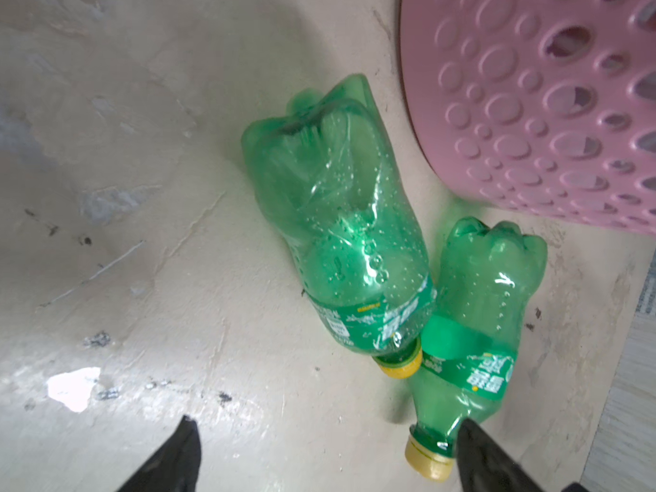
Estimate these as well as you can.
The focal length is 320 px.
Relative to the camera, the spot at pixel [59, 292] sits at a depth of 0.122m.
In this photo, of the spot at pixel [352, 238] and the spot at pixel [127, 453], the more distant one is the spot at pixel [127, 453].
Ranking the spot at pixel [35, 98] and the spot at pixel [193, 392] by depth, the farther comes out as the spot at pixel [193, 392].
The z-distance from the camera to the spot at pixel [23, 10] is 0.107m.
